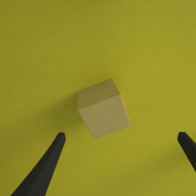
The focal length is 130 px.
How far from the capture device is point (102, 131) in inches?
5.87

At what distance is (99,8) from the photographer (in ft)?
0.42

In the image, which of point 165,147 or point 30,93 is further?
point 165,147

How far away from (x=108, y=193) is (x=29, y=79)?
0.32m

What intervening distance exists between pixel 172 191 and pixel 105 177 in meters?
0.24

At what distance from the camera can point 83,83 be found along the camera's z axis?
16.7cm

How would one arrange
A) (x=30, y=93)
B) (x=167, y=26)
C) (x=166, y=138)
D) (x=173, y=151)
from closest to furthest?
(x=167, y=26) < (x=30, y=93) < (x=166, y=138) < (x=173, y=151)

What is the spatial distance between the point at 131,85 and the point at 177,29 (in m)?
0.08

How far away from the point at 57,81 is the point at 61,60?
0.087 ft

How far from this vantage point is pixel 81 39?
14.2 cm

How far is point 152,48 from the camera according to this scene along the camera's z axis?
15.3 cm

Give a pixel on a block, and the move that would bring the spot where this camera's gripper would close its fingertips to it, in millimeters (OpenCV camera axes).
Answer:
[102,109], offset (-18, -25, 8)

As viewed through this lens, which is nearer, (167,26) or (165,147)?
(167,26)

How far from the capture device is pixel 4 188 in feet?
0.83

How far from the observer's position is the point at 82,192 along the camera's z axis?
0.30 m

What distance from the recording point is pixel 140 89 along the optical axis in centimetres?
18.0

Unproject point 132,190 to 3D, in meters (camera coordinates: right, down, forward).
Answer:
(0.087, 0.233, 0.324)

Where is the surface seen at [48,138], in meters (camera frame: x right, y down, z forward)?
(-0.076, 0.062, 0.206)
